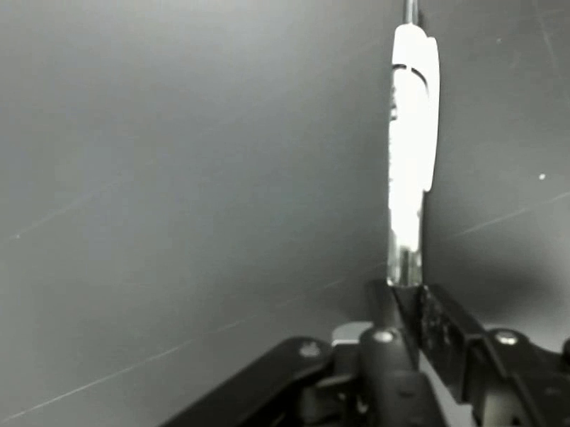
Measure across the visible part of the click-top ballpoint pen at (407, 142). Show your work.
Physical size ≈ 1.5 cm
Edges: (388, 142), (436, 144)
Size in pixels = √((436 − 388)² + (144 − 142)²) = 48 px
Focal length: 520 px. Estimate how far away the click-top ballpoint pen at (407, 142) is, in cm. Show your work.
Depth = focal length × physical size / size in pixels = 520 × 1.5 / 48 = 16.2 cm
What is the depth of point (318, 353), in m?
0.119
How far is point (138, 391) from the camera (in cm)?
18.9
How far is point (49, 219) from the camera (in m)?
0.181
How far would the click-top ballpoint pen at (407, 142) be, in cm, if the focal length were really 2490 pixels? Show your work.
Depth = focal length × physical size / size in pixels = 2490 × 1.5 / 48 = 77.8 cm
